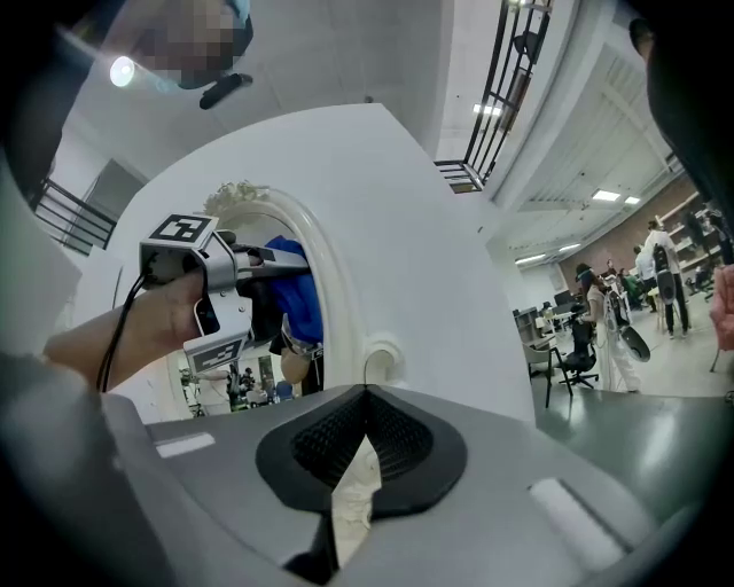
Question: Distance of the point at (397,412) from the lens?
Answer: I'd say 0.075 m.

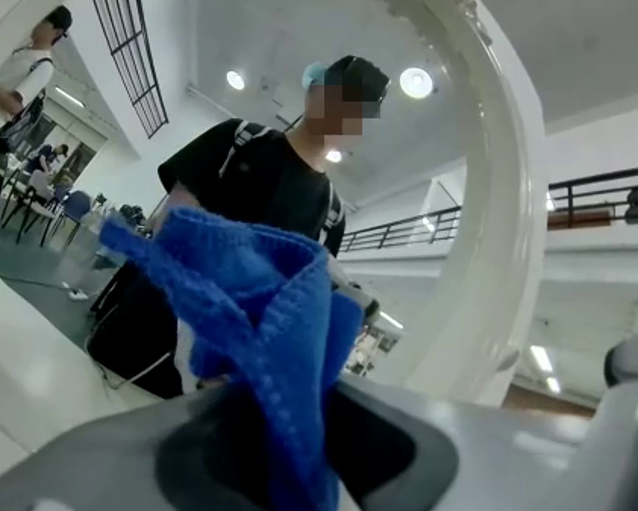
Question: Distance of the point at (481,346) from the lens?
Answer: I'd say 0.148 m.

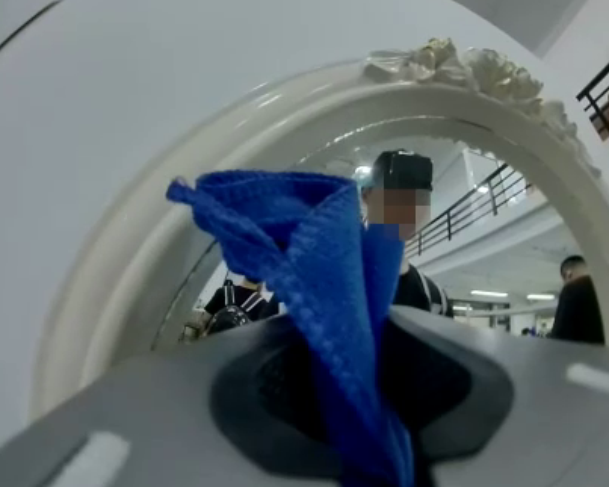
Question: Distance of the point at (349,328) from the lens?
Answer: I'd say 0.084 m.

